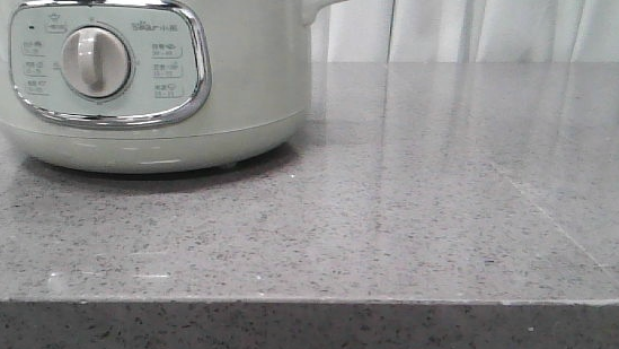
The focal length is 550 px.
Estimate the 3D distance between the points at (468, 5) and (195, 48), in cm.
64.9
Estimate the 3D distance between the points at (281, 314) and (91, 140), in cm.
17.2
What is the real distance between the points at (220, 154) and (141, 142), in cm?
5.2
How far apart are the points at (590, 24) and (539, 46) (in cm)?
7.3
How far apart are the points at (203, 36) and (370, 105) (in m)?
0.559
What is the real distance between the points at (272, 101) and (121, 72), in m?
0.103
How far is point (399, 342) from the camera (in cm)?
25.9
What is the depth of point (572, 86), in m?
0.843
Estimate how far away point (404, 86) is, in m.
0.838
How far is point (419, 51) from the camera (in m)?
0.831
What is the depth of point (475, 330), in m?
0.256
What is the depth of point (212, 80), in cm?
34.0
